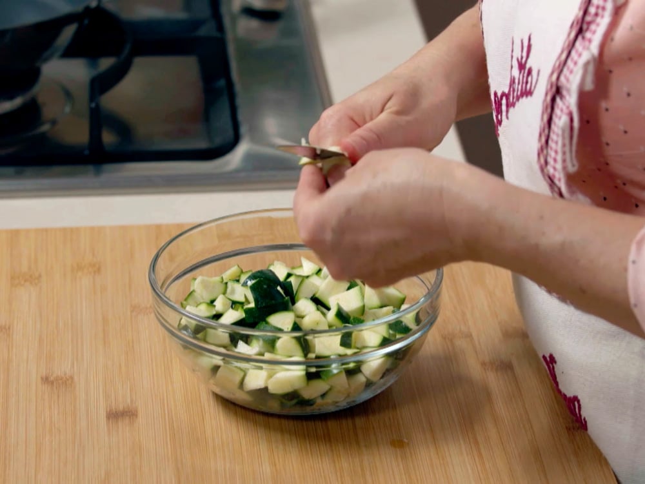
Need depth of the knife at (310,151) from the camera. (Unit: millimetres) Looks like 897mm.
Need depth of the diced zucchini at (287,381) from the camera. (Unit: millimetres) Looks like 912mm.
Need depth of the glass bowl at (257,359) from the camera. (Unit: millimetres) Looks like 907mm.
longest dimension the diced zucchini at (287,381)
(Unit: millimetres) It comes to about 28mm.
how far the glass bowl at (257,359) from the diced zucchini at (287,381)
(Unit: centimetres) That's roughly 3cm.
